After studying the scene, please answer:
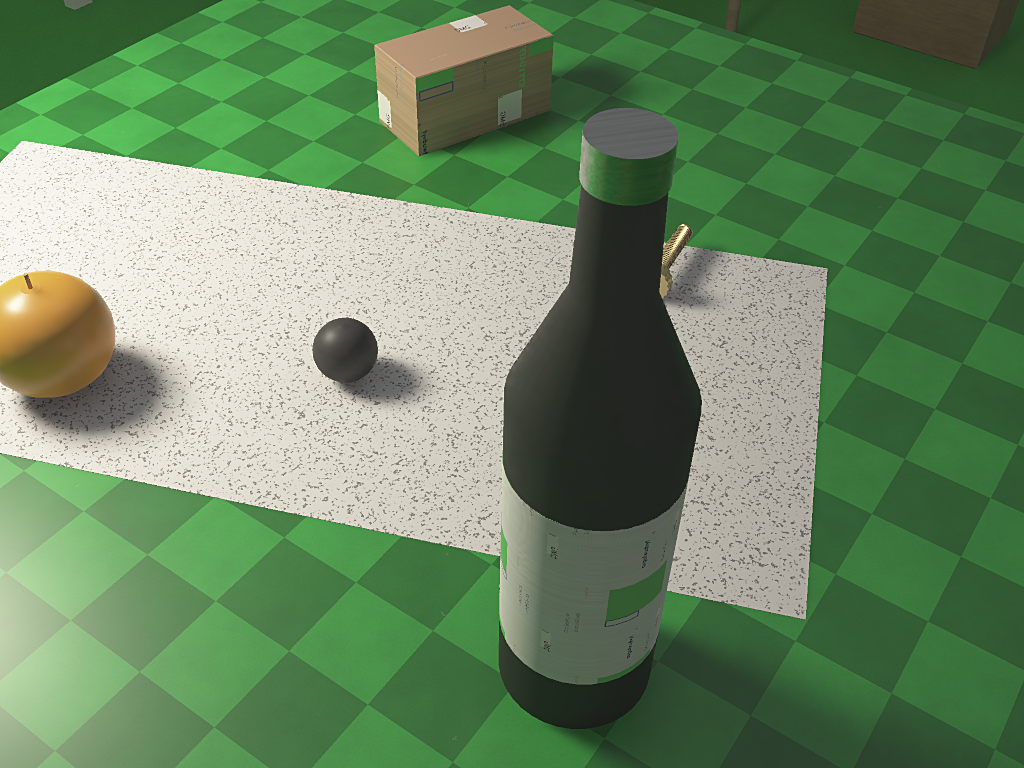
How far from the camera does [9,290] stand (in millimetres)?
648

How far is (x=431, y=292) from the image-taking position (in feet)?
2.506

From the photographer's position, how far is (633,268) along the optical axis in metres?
0.370

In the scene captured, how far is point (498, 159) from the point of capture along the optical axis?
88.4 centimetres

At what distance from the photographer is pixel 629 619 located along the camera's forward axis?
477 mm

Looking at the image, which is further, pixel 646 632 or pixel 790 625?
pixel 790 625

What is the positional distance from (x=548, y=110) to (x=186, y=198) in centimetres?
30.4

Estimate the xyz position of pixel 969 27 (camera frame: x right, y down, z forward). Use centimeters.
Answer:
(96.4, -75.1, 236.7)

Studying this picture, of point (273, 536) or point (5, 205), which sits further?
point (5, 205)

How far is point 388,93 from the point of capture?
34.85 inches

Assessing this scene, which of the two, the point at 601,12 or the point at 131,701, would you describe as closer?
the point at 131,701

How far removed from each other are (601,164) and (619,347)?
70 mm

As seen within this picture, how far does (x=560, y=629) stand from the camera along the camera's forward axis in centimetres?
47.9

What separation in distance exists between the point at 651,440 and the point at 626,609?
100 millimetres

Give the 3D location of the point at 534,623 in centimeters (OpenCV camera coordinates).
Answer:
(1.0, 10.4, 48.6)

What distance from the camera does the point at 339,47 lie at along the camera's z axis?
3.312 feet

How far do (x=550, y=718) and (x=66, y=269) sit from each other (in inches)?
18.50
